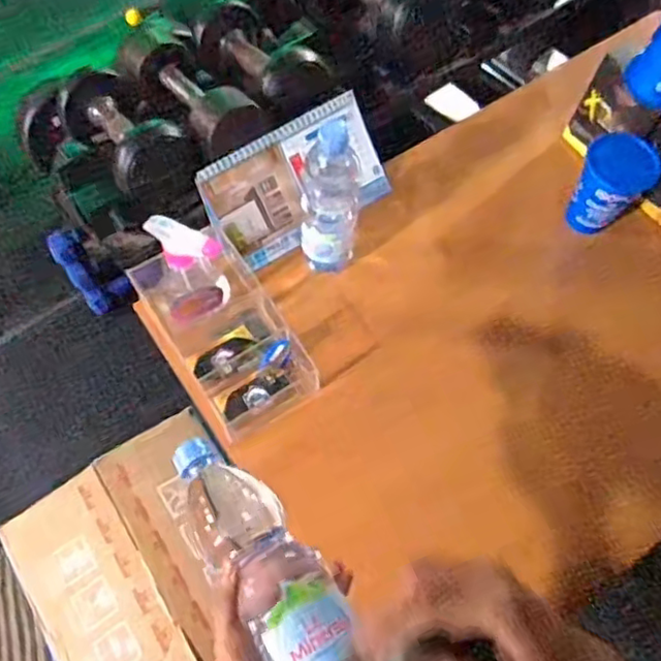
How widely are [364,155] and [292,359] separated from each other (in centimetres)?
31.6

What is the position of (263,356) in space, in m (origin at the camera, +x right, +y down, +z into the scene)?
(-0.083, 0.033, 0.789)

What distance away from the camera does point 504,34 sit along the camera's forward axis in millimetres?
1110

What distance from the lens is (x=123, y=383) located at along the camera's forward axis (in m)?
1.840

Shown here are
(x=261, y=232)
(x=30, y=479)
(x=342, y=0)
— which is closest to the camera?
(x=261, y=232)

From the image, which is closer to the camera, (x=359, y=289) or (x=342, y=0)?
(x=359, y=289)

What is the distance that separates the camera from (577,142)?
1.007 m

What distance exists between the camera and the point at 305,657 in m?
0.383

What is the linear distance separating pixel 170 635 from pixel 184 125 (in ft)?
2.007

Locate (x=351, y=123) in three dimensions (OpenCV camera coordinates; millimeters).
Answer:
(27, -284, 899)

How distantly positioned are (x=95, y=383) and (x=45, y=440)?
202 millimetres

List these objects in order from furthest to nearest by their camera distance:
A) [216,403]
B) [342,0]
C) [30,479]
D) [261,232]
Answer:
1. [30,479]
2. [342,0]
3. [261,232]
4. [216,403]

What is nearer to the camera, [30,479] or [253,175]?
[253,175]

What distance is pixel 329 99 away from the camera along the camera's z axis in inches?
34.89

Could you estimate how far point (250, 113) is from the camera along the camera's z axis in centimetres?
81.7

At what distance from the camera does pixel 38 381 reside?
1756 millimetres

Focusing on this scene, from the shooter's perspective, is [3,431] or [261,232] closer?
[261,232]

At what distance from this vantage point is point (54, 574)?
75.4cm

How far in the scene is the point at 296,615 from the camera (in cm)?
39.6

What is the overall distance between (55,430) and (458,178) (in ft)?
4.348

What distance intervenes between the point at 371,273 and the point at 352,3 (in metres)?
0.458

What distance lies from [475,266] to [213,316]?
373mm

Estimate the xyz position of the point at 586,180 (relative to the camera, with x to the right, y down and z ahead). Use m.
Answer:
(0.329, -0.193, 0.854)
